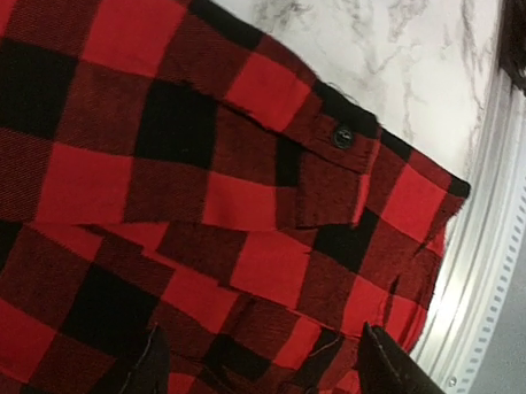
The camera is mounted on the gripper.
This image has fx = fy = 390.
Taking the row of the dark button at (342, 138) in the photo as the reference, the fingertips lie below it.
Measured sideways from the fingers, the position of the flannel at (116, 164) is 6.5cm to the left.
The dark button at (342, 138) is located 12.9cm from the end effector's fingertips.
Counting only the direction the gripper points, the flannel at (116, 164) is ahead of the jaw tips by 8.3cm.
